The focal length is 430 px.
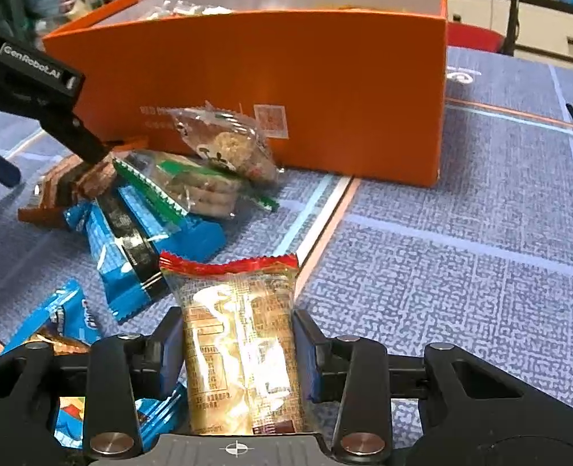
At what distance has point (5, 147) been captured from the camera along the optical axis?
14.19 inches

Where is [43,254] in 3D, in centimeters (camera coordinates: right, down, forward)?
(-15.1, 1.4, 23.4)

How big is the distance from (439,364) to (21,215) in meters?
0.283

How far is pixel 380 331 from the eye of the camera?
0.178m

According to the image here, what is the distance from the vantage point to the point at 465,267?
19.8 cm

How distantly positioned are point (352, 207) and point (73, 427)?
180 mm

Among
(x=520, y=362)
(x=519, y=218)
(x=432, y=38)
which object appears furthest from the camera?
(x=519, y=218)

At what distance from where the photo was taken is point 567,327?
0.164 metres

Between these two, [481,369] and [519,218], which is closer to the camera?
[481,369]

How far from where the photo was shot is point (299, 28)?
0.201 metres

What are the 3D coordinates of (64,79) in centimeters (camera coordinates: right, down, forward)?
(-11.6, -8.1, 19.2)

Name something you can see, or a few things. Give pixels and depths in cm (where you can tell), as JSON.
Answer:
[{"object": "orange box", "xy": [291, 90], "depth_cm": 22.9}, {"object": "green-trimmed clear packet", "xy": [199, 187]}]

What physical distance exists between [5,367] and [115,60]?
23.9cm

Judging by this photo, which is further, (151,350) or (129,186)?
(129,186)

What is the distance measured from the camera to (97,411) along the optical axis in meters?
0.064

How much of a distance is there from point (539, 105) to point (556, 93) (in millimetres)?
41

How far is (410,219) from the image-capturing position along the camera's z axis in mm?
227

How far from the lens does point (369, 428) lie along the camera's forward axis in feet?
0.207
